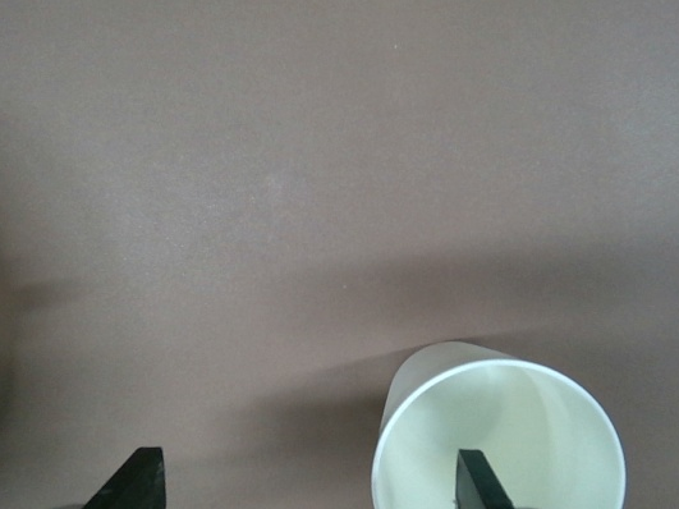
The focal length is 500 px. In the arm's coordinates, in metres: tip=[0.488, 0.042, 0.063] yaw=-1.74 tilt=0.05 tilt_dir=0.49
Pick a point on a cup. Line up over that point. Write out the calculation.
Cup: pixel (458, 395)
Going straight down, the gripper lands at: (325, 413)
Gap right in the image: about 0.063 m
Gap up in the image: about 0.008 m
Image right, in the arm's axes = (cos(yaw), sin(yaw)) = (cos(-1.74), sin(-1.74)) = (-0.168, -0.986)
Image up, in the arm's axes = (-sin(yaw), cos(yaw)) = (0.986, -0.168)
Move = gap right * image right + gap up * image up = 0.063 * (-0.168, -0.986) + 0.008 * (0.986, -0.168) = (-0.003, -0.063) m
Goal = tip + move = (0.488, 0.042) + (-0.003, -0.063) = (0.485, -0.021) m
Distance to move = sqrt((-0.003)^2 + (-0.063)^2) = 0.063 m
Lined up before moving (within 0.02 m)? 0.063 >= 0.02, so no
